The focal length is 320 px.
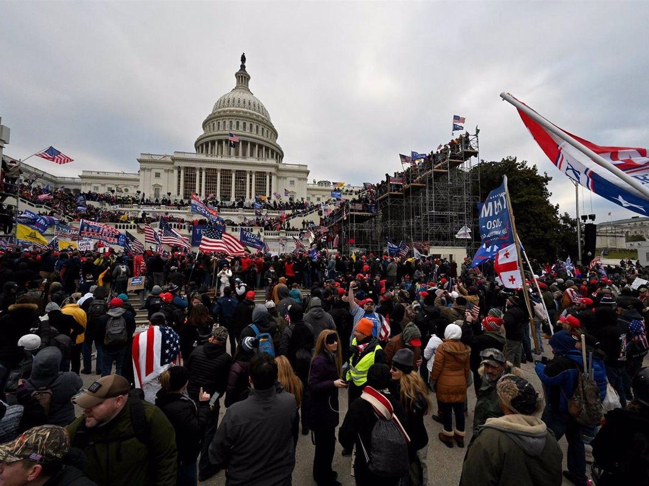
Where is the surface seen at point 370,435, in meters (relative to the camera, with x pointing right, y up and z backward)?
(0.34, -1.42, -2.39)

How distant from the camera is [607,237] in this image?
5802cm

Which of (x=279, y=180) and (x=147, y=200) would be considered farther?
(x=279, y=180)

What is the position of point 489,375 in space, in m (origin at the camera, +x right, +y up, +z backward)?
(1.70, -1.36, -3.32)

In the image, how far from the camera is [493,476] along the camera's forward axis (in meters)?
1.94

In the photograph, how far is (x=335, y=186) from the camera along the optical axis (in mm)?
64926

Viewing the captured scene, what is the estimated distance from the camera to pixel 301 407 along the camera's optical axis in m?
4.31

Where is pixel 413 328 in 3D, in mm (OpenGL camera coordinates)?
(1202, -1166, -4371)

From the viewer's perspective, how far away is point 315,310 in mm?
4958

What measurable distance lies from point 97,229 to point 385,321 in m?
15.6

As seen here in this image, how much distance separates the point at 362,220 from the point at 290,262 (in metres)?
20.4

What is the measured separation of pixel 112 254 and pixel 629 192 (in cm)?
1710

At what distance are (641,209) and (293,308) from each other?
3.92m

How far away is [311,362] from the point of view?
12.1ft

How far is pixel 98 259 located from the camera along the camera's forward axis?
12102 millimetres

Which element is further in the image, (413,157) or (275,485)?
(413,157)

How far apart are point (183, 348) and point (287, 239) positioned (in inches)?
993

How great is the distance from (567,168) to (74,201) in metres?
51.4

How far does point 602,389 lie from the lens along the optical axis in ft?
12.5

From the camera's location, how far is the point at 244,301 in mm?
5974

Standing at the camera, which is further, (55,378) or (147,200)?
(147,200)

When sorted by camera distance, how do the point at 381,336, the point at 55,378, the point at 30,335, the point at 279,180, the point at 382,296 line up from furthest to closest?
the point at 279,180, the point at 382,296, the point at 381,336, the point at 30,335, the point at 55,378

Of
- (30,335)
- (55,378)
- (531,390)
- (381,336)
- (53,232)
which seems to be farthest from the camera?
(53,232)
